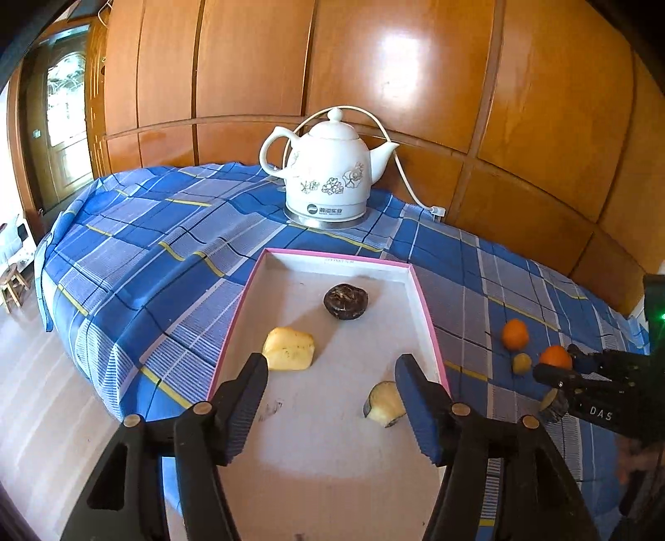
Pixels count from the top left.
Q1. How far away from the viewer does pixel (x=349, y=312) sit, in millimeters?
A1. 256 millimeters

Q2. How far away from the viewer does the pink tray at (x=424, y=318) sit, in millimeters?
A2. 246 millimeters

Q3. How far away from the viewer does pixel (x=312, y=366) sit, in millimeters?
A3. 224 millimeters

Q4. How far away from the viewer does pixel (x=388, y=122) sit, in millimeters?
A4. 440 millimeters

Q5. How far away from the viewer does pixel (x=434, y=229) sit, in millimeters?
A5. 467 millimeters

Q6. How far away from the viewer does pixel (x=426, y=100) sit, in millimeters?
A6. 381 millimeters

